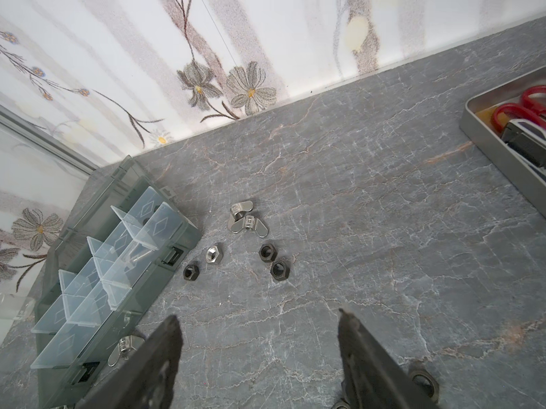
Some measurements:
Q1. Which direction, right or left, gets the metal tray near (x=475, y=120) over to the silver screw near (x=139, y=256)?
A1. left

Q2. If the goal is to close the gap to the metal tray near (x=475, y=120), should the gripper travel up or down in the image?
A2. up

Q3. quick depth q: does the metal tray near (x=475, y=120) need to go farther from the cam or closer to the cam to get to the silver screw near (x=139, y=256)?
A3. farther

Q4. Compared with the silver screw near (x=139, y=256), is the metal tray near (x=475, y=120) down or up in the picture?
A4. up

